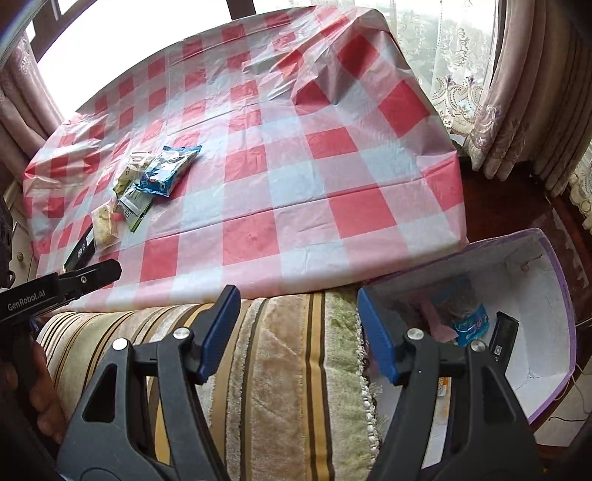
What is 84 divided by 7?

84 divided by 7 is 12.

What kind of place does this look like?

It looks like a room in a home, with curtained windows and a tablecloth-covered surface.

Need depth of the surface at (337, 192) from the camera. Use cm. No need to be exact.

23

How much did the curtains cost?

The photo doesn't show what the curtains cost, so I can't tell.

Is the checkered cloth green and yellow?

No, it's red and white.

